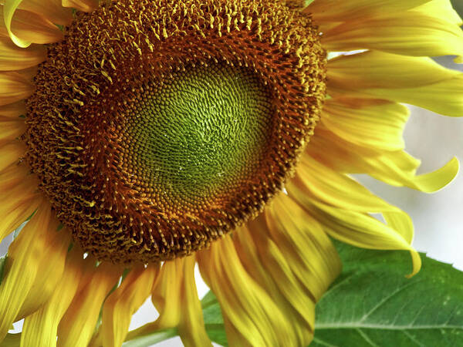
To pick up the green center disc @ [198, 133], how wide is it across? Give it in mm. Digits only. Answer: 59
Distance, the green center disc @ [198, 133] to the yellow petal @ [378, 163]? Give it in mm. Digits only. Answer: 80
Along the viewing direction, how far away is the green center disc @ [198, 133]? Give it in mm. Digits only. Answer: 332
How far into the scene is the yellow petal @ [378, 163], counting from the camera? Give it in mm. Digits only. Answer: 366
